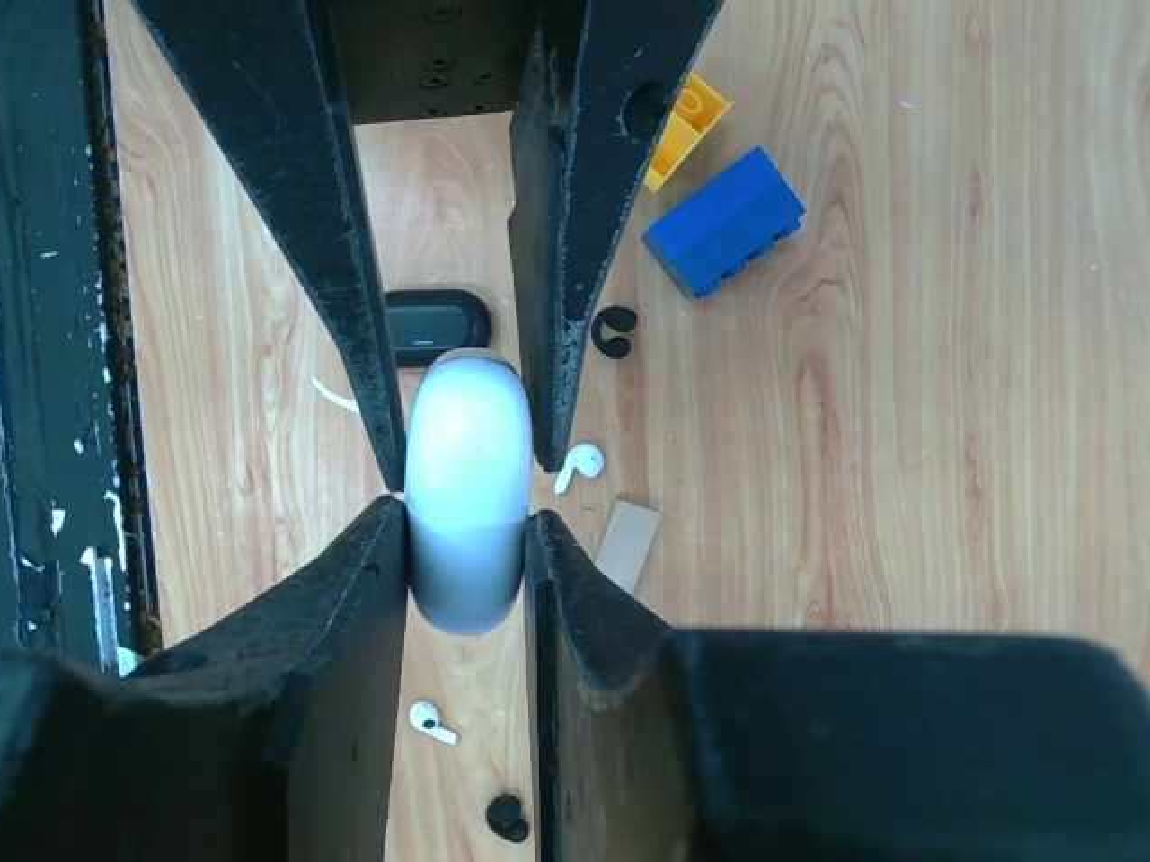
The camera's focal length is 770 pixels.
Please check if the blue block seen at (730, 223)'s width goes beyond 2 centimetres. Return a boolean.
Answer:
true
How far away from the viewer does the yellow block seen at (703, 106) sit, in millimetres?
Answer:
The yellow block seen at (703, 106) has a depth from the camera of 359 millimetres.
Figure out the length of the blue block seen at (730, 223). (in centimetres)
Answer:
The longest side of the blue block seen at (730, 223) is approximately 6.7 centimetres.
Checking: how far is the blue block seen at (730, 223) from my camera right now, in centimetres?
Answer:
Measured from the camera, the blue block seen at (730, 223) is 36.3 centimetres away.
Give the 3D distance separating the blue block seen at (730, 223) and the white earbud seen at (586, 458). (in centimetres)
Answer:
Straight-line distance, the blue block seen at (730, 223) to the white earbud seen at (586, 458): 13.5 centimetres.
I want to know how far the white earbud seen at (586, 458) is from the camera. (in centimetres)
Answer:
Seen from the camera, the white earbud seen at (586, 458) lies at a depth of 40.0 centimetres.
